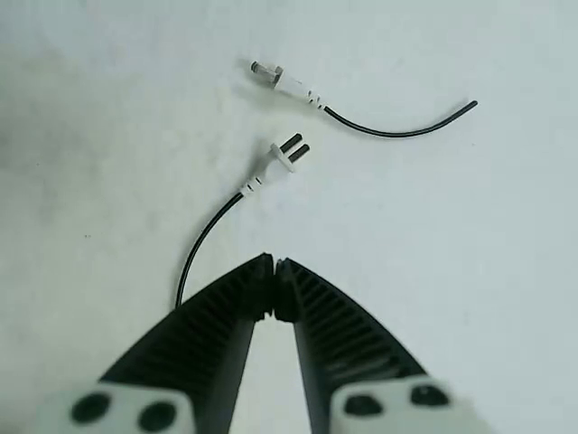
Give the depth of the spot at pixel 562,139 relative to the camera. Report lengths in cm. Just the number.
32.4
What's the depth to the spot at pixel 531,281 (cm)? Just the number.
31.8
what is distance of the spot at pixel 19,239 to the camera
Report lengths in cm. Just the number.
23.7
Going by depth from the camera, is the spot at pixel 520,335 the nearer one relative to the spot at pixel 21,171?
No.
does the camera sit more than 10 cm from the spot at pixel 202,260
Yes.
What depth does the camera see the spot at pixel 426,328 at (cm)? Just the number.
29.9
